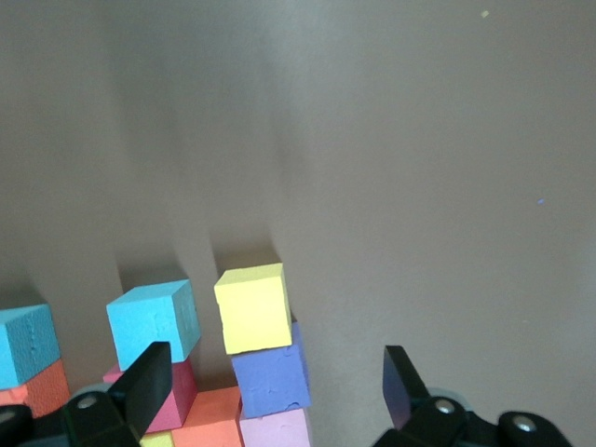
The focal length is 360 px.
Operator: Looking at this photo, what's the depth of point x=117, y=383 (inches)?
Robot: 4.6 in.
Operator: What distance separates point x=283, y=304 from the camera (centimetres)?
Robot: 31.2 cm.
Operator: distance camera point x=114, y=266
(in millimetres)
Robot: 367 mm.
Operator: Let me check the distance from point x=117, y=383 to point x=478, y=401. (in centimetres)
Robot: 39.8 cm.
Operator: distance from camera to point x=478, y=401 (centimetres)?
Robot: 39.0 cm.
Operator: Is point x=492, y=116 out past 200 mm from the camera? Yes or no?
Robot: Yes.
